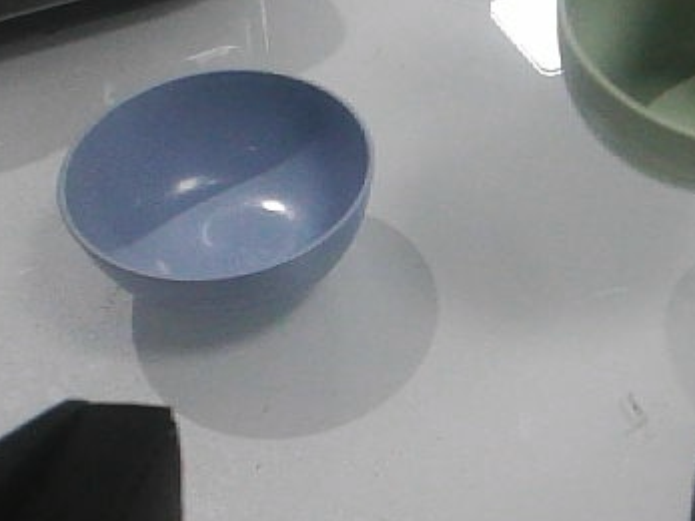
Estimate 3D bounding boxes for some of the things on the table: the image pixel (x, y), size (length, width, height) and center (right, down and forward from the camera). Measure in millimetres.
1. blue bowl: [243, 189], [132, 131, 59], [-52, -23, 459] mm

